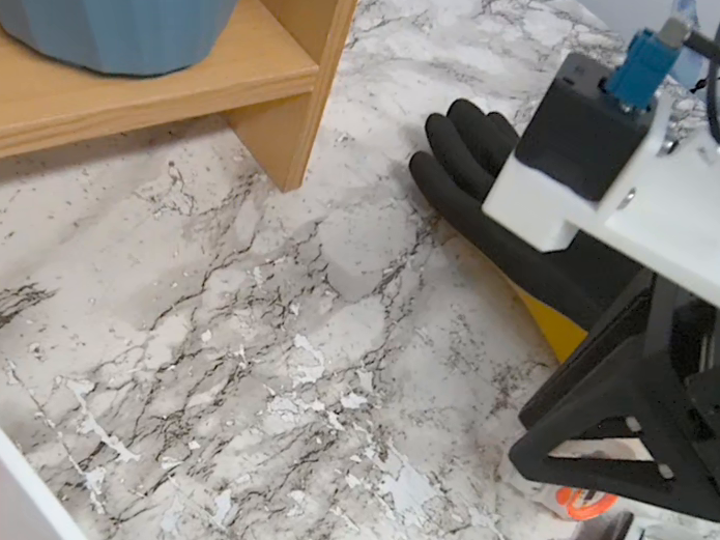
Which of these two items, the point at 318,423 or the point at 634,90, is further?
the point at 318,423

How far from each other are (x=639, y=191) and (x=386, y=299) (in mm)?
172

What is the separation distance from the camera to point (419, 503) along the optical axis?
0.30 metres

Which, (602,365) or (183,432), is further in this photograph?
(183,432)

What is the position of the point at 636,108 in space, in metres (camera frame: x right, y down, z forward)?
(0.074, -0.039, 0.216)

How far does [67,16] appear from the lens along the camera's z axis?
0.27 m

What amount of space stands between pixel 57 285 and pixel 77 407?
63 millimetres

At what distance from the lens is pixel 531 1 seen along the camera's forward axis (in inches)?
26.80

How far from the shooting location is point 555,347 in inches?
15.19

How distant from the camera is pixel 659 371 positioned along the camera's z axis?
225 mm

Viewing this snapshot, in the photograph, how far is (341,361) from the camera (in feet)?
1.10

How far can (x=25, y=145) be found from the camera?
0.26 metres

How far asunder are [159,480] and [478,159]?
287 millimetres

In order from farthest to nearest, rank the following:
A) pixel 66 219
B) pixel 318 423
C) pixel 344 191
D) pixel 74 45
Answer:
pixel 344 191 > pixel 66 219 > pixel 318 423 > pixel 74 45

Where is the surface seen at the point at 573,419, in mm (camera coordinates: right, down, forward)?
(72, 50, 249)

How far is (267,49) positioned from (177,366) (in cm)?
14.7

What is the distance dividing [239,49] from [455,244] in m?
0.16

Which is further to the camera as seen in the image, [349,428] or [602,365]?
[349,428]

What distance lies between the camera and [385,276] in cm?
38.5

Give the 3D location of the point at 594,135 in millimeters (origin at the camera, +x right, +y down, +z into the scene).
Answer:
(62, -32, 214)

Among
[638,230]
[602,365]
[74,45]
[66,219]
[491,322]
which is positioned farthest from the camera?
[491,322]

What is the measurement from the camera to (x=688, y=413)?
22.1 cm

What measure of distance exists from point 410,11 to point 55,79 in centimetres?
36.8
